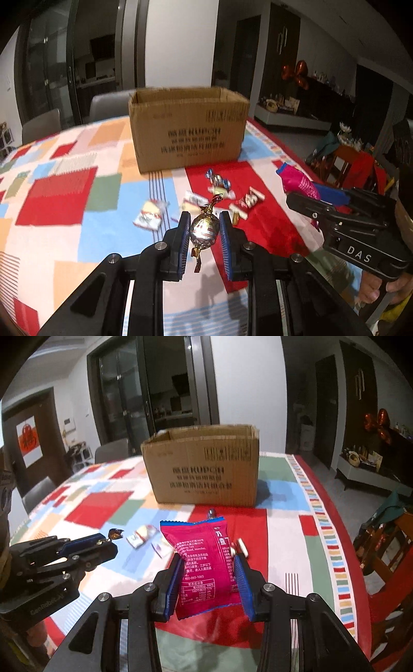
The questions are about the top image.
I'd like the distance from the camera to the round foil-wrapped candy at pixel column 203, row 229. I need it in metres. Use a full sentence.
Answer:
From the viewpoint of this photo, the round foil-wrapped candy at pixel column 203, row 229 is 0.105m away.
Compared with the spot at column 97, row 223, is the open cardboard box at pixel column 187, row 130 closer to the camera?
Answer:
No.
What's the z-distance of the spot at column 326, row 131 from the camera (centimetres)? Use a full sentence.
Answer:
Seen from the camera, the spot at column 326, row 131 lies at a depth of 271.2cm.
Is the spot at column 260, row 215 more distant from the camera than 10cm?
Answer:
Yes.
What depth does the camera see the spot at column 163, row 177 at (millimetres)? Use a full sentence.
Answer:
Seen from the camera, the spot at column 163, row 177 lies at a depth of 323mm.
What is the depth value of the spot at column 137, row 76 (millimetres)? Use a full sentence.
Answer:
The range from the camera to the spot at column 137, row 76 is 1065mm.
